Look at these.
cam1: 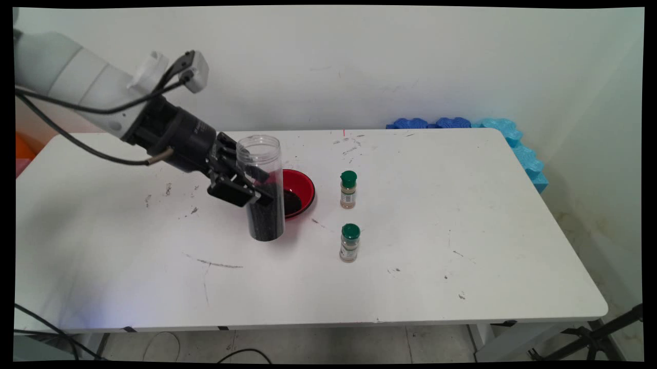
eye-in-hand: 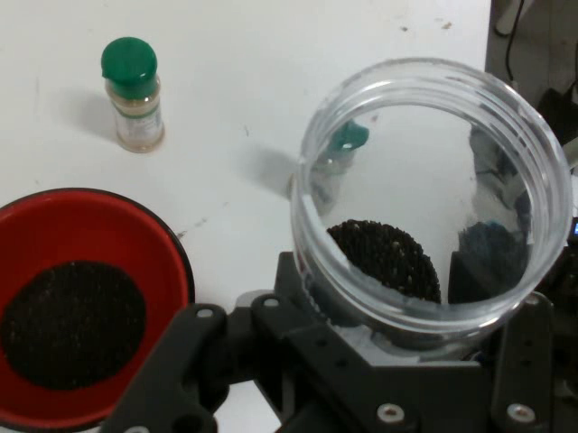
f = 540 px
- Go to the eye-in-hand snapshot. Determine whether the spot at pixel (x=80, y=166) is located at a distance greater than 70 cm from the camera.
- No
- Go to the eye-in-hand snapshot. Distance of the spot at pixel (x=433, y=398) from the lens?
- About 10.6 cm
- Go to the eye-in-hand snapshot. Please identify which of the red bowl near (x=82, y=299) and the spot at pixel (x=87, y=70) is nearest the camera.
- The red bowl near (x=82, y=299)
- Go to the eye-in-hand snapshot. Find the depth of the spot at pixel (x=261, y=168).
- About 47.0 cm
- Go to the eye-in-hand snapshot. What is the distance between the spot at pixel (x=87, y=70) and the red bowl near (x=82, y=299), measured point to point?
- About 20.5 cm
